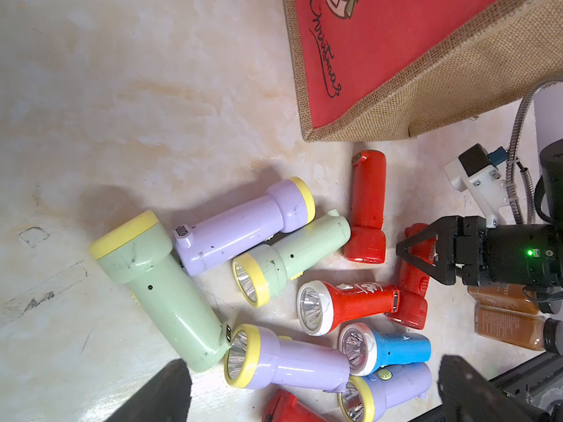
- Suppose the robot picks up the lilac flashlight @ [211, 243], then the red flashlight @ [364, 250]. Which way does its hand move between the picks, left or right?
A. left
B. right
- B.
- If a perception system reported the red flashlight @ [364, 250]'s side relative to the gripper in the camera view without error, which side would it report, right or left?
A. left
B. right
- B.
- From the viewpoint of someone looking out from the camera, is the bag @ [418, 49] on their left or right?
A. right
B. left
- A.
